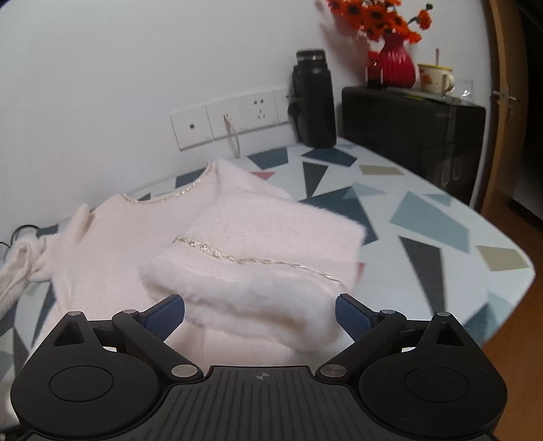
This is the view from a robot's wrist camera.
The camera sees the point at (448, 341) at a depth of 0.07 m.
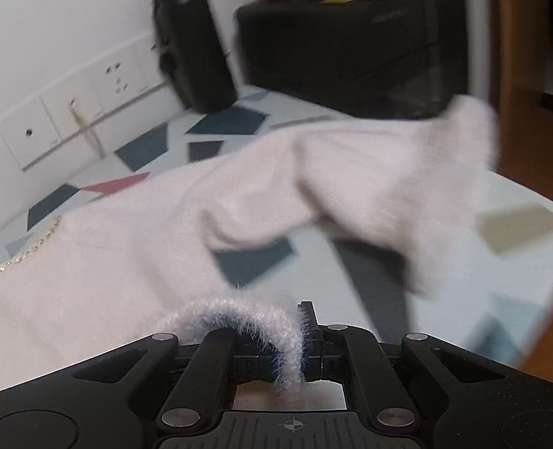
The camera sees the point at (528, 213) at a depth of 0.28 m.
